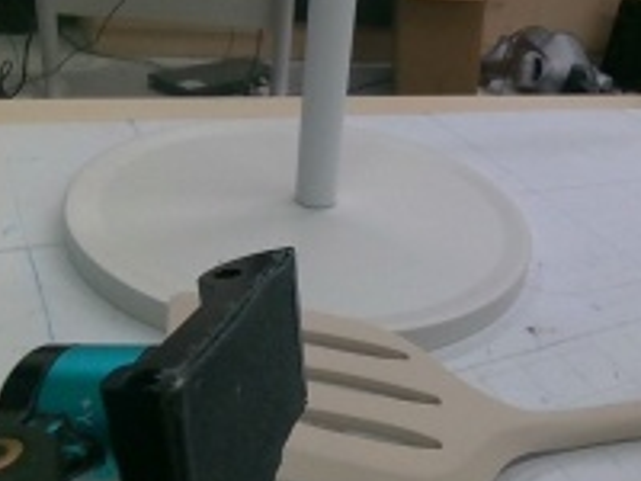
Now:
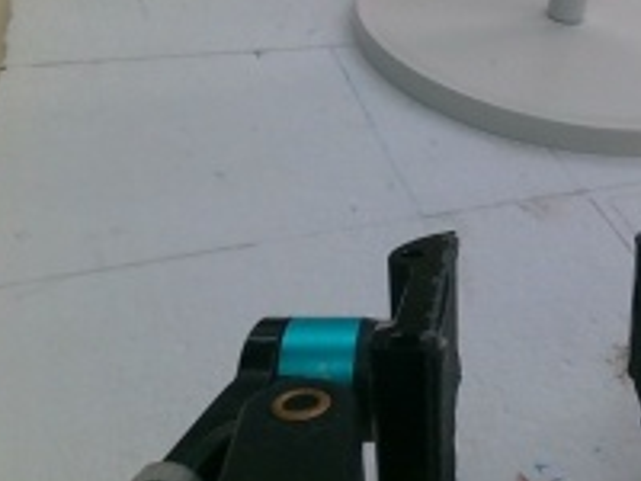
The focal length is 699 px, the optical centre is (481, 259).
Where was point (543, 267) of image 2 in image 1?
out of view
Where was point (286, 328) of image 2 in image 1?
on the gripper
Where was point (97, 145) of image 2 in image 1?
out of view
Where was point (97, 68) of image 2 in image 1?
out of view
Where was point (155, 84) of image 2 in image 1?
out of view
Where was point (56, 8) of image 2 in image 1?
out of view
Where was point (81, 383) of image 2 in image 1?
out of view
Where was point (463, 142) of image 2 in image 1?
hidden
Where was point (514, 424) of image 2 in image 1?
out of view
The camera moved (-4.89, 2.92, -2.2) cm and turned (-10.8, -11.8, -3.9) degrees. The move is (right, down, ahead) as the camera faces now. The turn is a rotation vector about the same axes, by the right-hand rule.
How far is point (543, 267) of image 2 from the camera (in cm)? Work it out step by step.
In image 1: out of view, so can't triangulate
Estimated depth ≈ 22.9 cm
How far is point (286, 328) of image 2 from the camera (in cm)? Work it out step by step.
In image 1: it moves with the camera, so can't triangulate
Estimated depth ≈ 8.4 cm
